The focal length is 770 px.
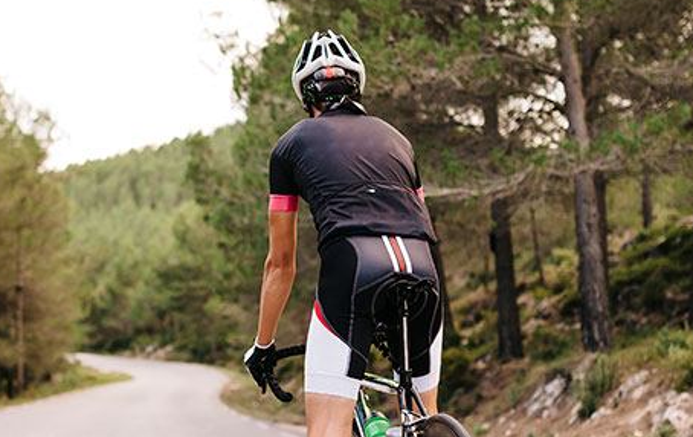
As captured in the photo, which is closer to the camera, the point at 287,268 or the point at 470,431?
the point at 287,268

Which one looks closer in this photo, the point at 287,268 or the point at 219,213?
the point at 287,268

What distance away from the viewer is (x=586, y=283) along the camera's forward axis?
38.7 ft

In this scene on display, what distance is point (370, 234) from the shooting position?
2.61m

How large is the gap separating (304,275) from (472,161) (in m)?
5.06

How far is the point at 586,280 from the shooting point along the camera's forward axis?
1180 centimetres

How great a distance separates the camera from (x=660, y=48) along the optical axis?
481 inches

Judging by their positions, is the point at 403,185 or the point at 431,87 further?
the point at 431,87

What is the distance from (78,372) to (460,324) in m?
28.6

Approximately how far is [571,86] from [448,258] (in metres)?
7.88

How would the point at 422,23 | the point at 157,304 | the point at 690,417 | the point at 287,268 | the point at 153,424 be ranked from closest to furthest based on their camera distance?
the point at 287,268 → the point at 690,417 → the point at 422,23 → the point at 153,424 → the point at 157,304

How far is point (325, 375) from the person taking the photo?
8.33ft

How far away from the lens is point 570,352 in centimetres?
1358

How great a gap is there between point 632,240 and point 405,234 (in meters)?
23.9

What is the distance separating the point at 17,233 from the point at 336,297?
28.4m

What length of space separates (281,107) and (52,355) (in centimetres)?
2435

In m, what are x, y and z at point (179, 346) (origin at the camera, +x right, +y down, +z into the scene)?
(-15.20, 11.60, 68.75)

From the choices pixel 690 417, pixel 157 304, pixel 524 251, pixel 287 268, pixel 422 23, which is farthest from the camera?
pixel 157 304

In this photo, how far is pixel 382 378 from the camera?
110 inches

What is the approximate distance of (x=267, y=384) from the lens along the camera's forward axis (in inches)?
111

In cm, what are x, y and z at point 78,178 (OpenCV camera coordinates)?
(-1057, -161, 2979)

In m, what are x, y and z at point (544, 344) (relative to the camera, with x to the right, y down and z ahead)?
(3.85, 2.50, 15.64)

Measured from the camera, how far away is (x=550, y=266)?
28.9 meters
